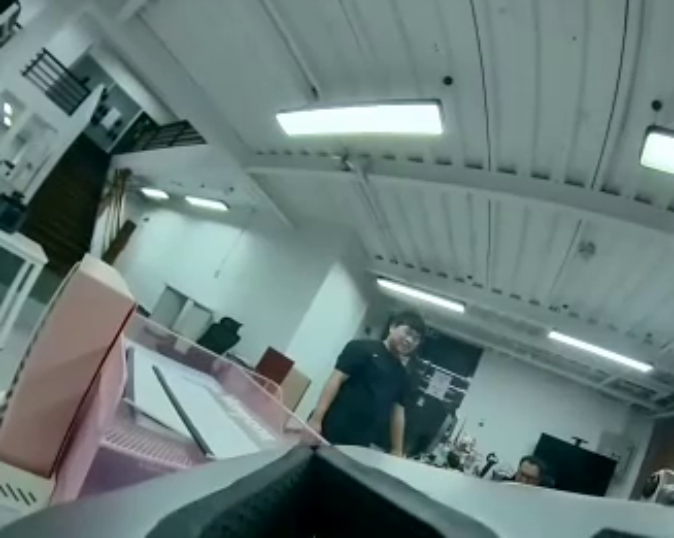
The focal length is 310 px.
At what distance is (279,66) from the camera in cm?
219.5

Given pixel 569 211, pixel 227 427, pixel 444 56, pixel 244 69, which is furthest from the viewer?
pixel 244 69

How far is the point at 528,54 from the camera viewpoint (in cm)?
133.8

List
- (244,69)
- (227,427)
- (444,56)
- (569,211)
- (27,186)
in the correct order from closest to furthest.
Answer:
1. (227,427)
2. (444,56)
3. (569,211)
4. (244,69)
5. (27,186)

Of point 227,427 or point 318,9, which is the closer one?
point 227,427

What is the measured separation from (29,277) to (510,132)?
10.948ft

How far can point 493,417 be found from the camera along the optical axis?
388.7 centimetres

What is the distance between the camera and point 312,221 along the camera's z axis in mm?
4299

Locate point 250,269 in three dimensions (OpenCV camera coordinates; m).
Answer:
(-1.202, -0.008, 4.224)

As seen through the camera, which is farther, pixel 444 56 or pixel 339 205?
pixel 339 205

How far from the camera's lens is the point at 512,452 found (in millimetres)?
3598

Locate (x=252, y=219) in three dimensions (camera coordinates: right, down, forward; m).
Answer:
(-1.282, -0.769, 4.632)

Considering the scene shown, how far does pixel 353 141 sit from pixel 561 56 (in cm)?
170.2

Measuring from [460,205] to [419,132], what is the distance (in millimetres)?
1206

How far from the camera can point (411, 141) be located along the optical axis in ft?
7.649

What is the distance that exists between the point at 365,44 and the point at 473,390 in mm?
4309

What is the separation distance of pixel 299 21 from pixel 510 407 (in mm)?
4925

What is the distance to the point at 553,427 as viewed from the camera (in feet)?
11.730

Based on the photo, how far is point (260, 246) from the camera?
171.36 inches

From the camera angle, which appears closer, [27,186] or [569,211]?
[569,211]

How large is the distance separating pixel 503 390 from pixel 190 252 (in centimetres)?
518.9

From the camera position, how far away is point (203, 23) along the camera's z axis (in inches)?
79.21

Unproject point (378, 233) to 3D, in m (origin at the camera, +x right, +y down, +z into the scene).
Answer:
(0.519, -0.443, 3.911)
